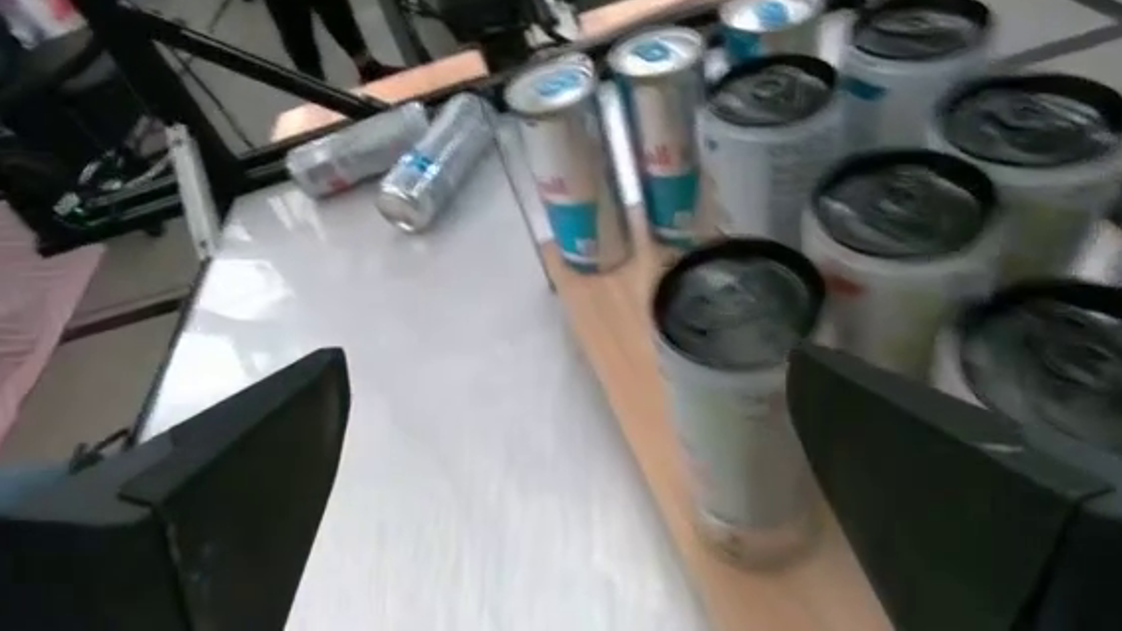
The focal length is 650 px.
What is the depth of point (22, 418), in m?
1.884
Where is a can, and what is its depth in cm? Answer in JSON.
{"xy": [1037, 127], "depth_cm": 21.5}
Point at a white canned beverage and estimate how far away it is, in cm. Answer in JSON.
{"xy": [905, 218], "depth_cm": 20.6}
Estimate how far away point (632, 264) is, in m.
0.441
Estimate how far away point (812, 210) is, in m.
0.220
